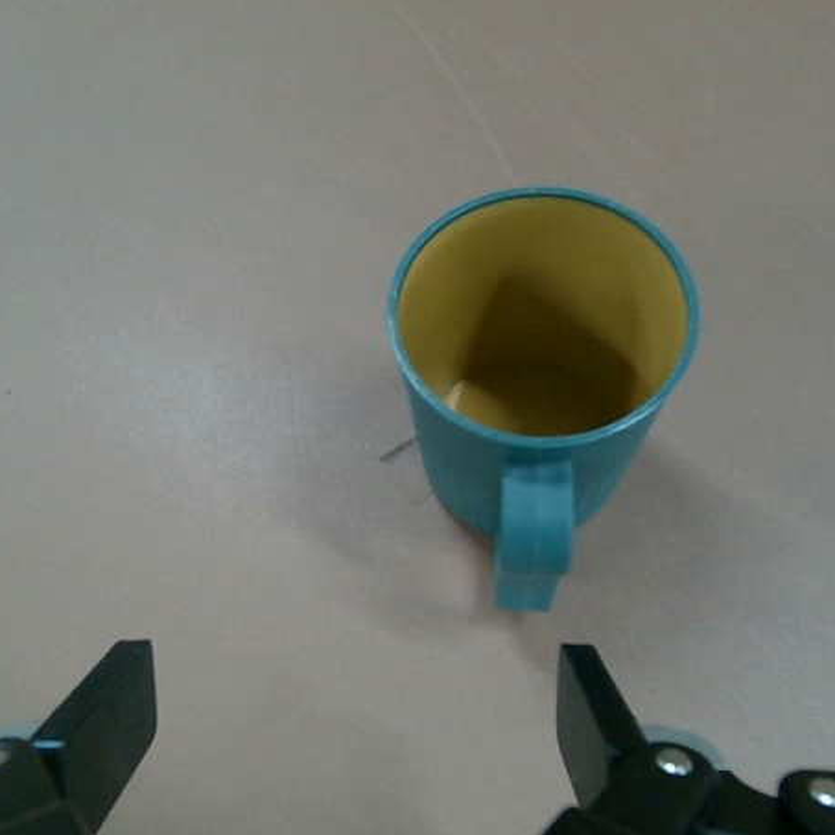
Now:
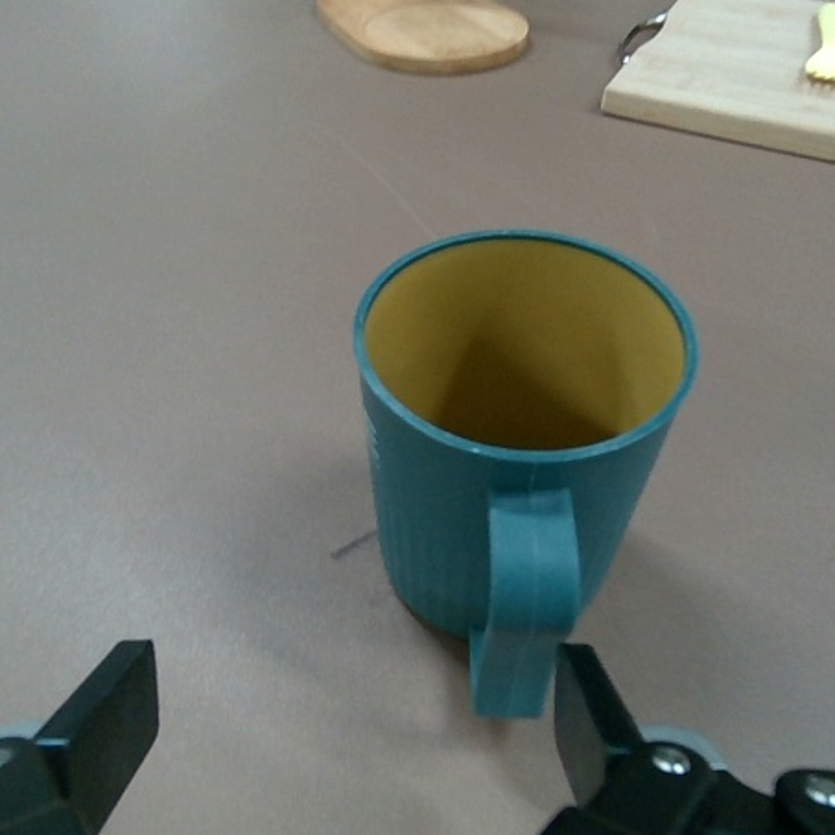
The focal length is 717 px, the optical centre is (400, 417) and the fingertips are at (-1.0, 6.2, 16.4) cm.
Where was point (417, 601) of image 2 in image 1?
[451, 508]
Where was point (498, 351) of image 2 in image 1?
[525, 287]
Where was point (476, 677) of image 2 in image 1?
[497, 578]
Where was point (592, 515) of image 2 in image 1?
[595, 468]
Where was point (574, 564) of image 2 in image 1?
[570, 521]
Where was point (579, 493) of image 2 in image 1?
[581, 461]
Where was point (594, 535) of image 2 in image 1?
[597, 478]
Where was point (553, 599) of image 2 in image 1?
[551, 552]
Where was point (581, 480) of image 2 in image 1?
[582, 452]
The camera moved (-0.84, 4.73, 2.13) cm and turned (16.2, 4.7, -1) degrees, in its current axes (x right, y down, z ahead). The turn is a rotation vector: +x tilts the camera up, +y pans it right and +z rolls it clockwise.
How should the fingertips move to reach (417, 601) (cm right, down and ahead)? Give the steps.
In image 1: (451, 508)
Lens distortion: small
Without the rotation = (451, 508) rotated by (-16.2, -4.7, 1) degrees = (390, 728)
Disparity in y = 728 - 601 = 127 px
Pixels from centre = 728 - 417 = 311 px
Depth = (focal length · move down - pixels from centre · move ahead) / disparity = (717 · 4.73 - 311 · 2.13) / 127 = (3391.41 - 662.43) / 127 = 2728.98 / 127 = 21.5 cm
Right of the camera = (x - centre x) · depth / focal length = (417 - 400) · 21.5 / 717 = 0.5 cm
Down from the camera = (y - centre y) · depth / focal length = (601 - 417) · 21.5 / 717 = 5.5 cm
Offset = (right, down, depth) - fingertips = (0.5, 5.5, 21.5) - (-1.0, 6.2, 16.4) = (1.5, -0.7, 5.1) cm
If I closed now, would that point be between the fingertips? no
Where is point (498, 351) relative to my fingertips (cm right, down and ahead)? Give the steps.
In image 1: (525, 287)
Lens distortion: small
Without the rotation = (525, 287) rotated by (-16.2, -4.7, 1) degrees = (464, 493)
Disparity in y = 493 - 351 = 142 px
Pixels from centre = 493 - 417 = 76 px
Depth = (focal length · move down - pixels from centre · move ahead) / disparity = (717 · 4.73 - 76 · 2.13) / 142 = (3391.41 - 161.88) / 142 = 3229.53 / 142 = 22.7 cm
Right of the camera = (x - centre x) · depth / focal length = (498 - 400) · 22.7 / 717 = 3.1 cm
Down from the camera = (y - centre y) · depth / focal length = (351 - 417) · 22.7 / 717 = -2.1 cm
Offset = (right, down, depth) - fingertips = (3.1, -2.1, 22.7) - (-1.0, 6.2, 16.4) = (4.1, -8.3, 6.3) cm
If I closed now, would that point be between the fingertips? no
